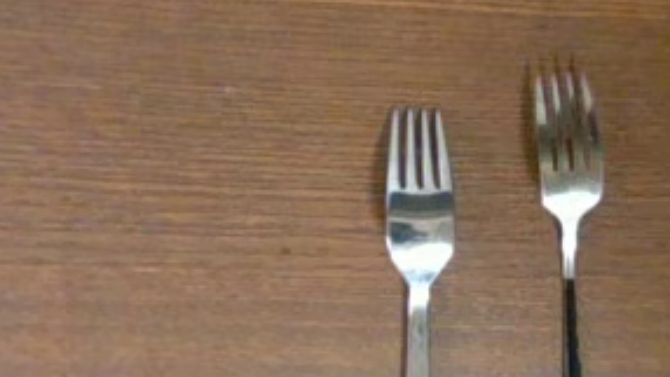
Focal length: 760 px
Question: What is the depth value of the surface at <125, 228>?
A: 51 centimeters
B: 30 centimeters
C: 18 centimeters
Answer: B

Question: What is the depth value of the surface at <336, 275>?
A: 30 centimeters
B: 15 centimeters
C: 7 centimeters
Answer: A

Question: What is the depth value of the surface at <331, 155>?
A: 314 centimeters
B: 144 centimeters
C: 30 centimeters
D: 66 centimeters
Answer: C

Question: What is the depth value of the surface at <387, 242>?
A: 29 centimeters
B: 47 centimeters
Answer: A

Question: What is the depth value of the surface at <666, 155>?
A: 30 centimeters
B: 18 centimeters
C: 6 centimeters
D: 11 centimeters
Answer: A

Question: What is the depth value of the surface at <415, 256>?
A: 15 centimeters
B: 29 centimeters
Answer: B

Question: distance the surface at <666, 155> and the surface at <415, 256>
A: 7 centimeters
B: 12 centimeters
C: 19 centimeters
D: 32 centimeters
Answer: B

